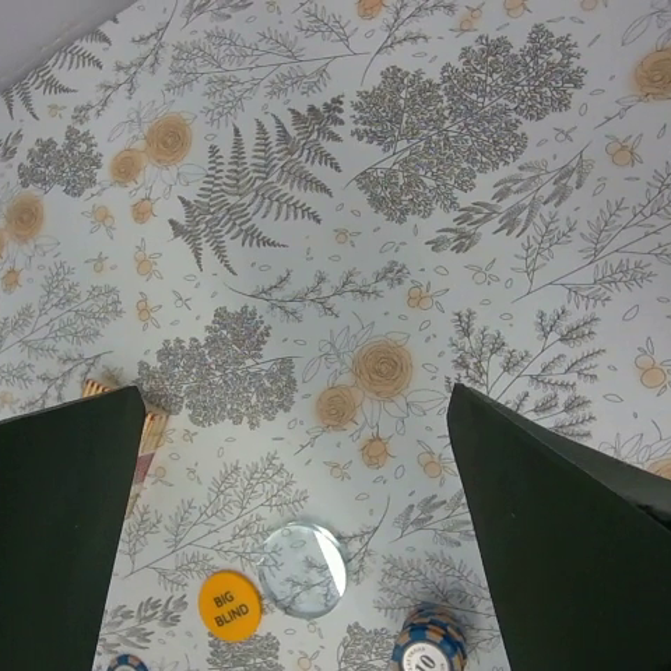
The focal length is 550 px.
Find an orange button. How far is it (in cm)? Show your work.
Position in the image: (229, 607)
Edges: (229, 571), (229, 640)
Apparent size = 640 - 571 = 69 px
Physical size ~ 5.0 cm
Depth = focal length * physical size / apparent size = 550 * 5.0 / 69 = 39.9 cm
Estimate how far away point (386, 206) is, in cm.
36.5
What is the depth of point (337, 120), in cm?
37.7
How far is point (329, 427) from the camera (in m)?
0.373
